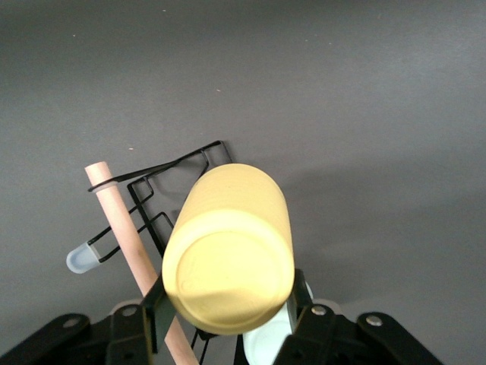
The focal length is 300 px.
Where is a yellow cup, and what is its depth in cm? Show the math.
Position in the image: (228, 262)
Edges: (166, 249), (291, 249)
Apparent span = 291 - 166 = 125 px
True span ≈ 5.7 cm
Distance = focal length · true span / apparent span = 300 · 5.7 / 125 = 13.7 cm
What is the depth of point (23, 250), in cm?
38.6
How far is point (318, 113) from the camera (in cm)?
35.0
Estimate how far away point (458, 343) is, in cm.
38.2
